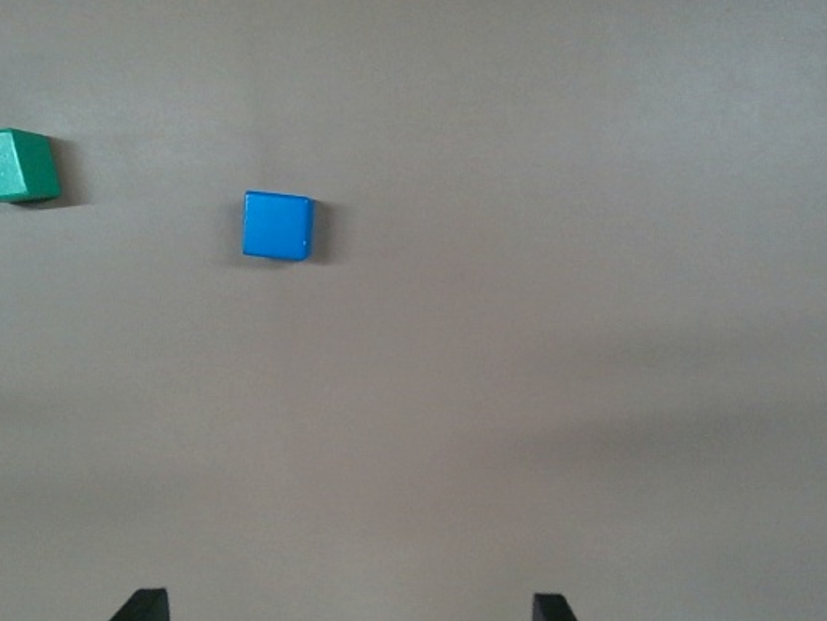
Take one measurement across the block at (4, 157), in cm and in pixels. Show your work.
Physical size ≈ 5.1 cm
Edges: (2, 130), (9, 202)
Size in the image = √((9 − 2)² + (202 − 130)²) = 72 px
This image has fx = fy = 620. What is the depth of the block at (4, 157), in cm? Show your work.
Depth = focal length × physical size ÷ size in the image = 620 × 5.1 ÷ 72 = 43.9 cm
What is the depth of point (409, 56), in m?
0.495
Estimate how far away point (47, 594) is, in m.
0.618
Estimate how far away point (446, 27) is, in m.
0.490
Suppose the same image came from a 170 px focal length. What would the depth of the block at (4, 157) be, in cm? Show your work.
Depth = focal length × physical size ÷ size in the image = 170 × 5.1 ÷ 72 = 12.0 cm
